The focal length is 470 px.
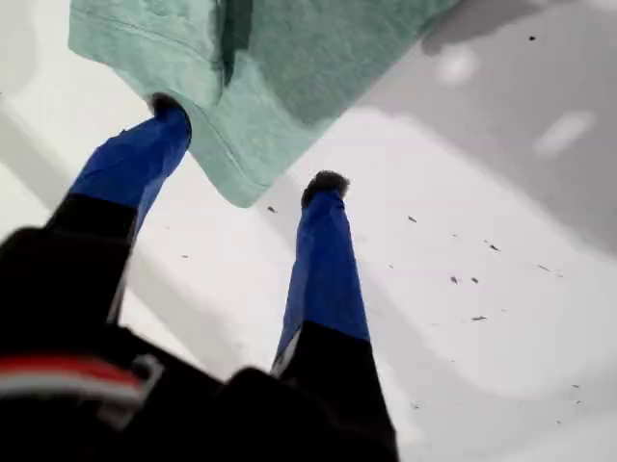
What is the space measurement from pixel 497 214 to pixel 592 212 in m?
0.03

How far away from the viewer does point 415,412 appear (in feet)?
1.03

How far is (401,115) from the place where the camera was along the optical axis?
187 millimetres

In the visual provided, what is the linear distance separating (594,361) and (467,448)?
0.13m

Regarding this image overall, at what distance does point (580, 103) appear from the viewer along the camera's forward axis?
158 mm

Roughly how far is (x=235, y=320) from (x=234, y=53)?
0.656 feet

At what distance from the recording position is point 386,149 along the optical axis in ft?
0.65

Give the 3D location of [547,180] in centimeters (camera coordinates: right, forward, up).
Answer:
(9.0, 17.8, 1.9)

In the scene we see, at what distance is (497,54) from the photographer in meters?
0.16

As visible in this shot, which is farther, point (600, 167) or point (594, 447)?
point (594, 447)

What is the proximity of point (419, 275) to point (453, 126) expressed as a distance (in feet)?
0.27

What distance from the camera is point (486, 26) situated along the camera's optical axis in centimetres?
15.6

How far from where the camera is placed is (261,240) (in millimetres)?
266

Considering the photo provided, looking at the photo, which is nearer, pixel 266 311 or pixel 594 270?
pixel 594 270

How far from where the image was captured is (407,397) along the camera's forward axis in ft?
1.00

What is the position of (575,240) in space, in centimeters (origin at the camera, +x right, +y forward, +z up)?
(10.7, 18.9, -0.4)

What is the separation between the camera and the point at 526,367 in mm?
245

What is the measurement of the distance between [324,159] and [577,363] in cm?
15.6

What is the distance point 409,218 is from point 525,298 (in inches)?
2.54

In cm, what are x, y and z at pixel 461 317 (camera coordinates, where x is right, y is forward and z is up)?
(7.9, 24.1, -4.4)

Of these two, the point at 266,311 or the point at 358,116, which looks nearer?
the point at 358,116
